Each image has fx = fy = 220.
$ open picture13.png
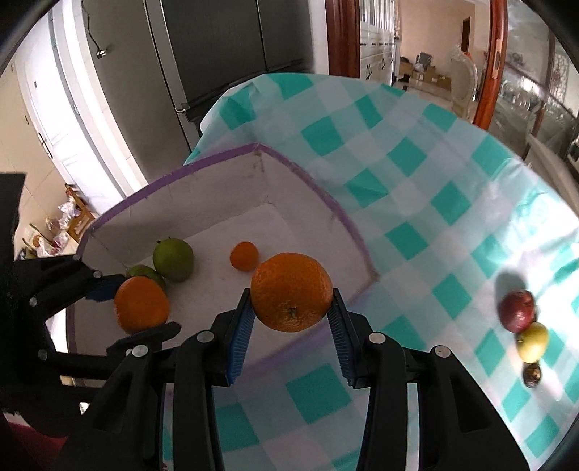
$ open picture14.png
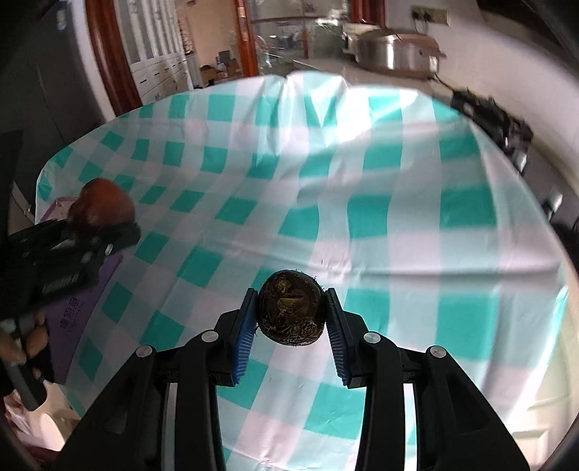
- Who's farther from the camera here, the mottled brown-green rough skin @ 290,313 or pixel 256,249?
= pixel 256,249
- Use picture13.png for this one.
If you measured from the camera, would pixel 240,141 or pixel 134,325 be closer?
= pixel 134,325
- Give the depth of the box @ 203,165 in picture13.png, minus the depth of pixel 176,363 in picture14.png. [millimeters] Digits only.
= 218
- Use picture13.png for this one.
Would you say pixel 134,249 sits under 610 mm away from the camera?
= yep
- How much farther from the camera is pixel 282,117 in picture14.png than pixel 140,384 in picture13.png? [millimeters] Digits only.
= 310
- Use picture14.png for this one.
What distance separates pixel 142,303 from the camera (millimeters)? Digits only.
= 259
